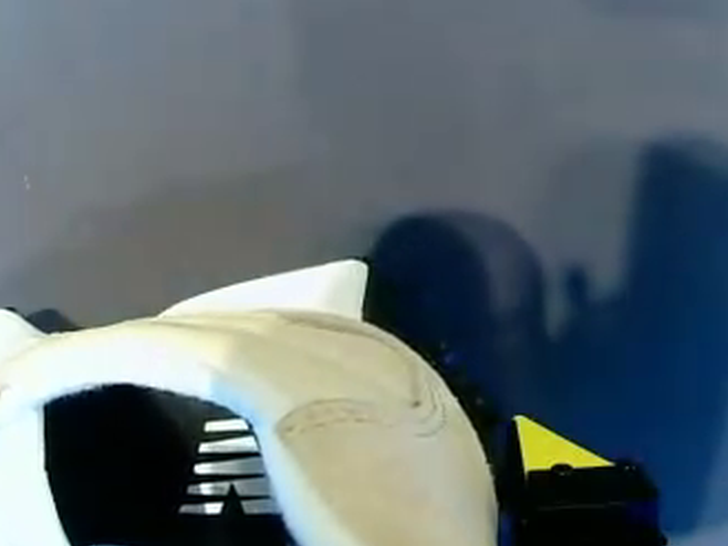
The range from the camera to the point at (151, 297) is 7 inches.
In this image, the depth of the point at (231, 12) is roughly 7 inches.
Measured in 3D, the distance from the point at (151, 297) to the point at (333, 16) is 5 inches.
The camera is separated from the point at (680, 525) by 6 inches.
From the look of it, the point at (248, 153) is 7 inches from the camera.
